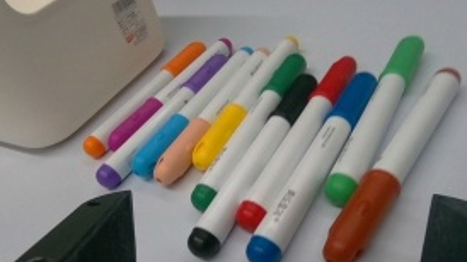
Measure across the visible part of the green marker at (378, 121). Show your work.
Real size ≈ 1.4 cm
Edges: (363, 113), (387, 126)
Size in pixels = √((387 − 363)² + (126 − 113)²) = 27 px
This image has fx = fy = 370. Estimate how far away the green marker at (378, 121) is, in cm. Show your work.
Distance from the camera = focal length × real size ÷ size in pixels = 370 × 1.4 ÷ 27 = 19.2 cm
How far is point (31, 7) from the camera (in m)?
0.429
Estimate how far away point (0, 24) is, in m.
0.221
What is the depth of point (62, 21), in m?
0.250
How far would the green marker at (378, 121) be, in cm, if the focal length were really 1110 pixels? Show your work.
Distance from the camera = focal length × real size ÷ size in pixels = 1110 × 1.4 ÷ 27 = 57.6 cm
